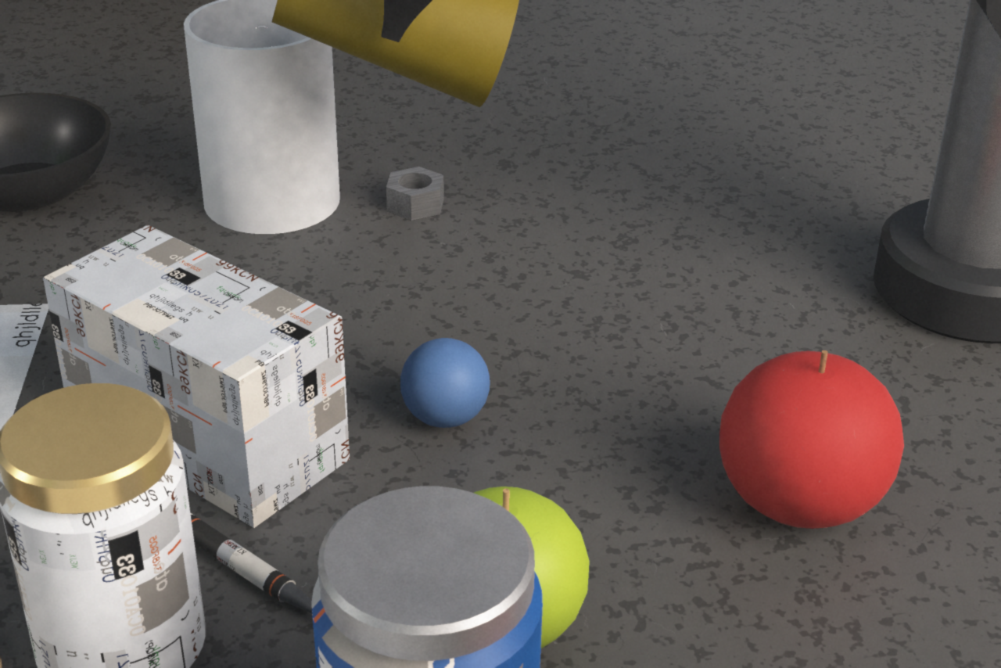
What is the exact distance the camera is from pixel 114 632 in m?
0.54

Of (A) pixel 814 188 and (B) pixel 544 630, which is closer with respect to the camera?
(B) pixel 544 630

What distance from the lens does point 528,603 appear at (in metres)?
0.47

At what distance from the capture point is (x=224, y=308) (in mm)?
647

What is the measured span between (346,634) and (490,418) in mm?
264

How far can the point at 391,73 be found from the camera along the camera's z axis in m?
1.05

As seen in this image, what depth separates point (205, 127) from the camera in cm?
83.7

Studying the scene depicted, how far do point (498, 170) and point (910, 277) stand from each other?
275 millimetres

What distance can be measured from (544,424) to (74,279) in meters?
0.23

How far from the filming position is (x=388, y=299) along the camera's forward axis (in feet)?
2.64

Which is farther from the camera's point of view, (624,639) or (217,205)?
(217,205)

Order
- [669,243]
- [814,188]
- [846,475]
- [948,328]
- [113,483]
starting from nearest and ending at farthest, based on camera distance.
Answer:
[113,483], [846,475], [948,328], [669,243], [814,188]

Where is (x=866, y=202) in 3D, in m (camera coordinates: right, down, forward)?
(0.223, -0.080, 0.902)

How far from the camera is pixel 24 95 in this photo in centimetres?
92.1

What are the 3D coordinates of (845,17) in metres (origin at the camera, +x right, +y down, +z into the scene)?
(0.269, -0.246, 1.150)

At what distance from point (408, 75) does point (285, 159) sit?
0.13m

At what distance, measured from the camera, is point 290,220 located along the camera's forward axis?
0.86 metres
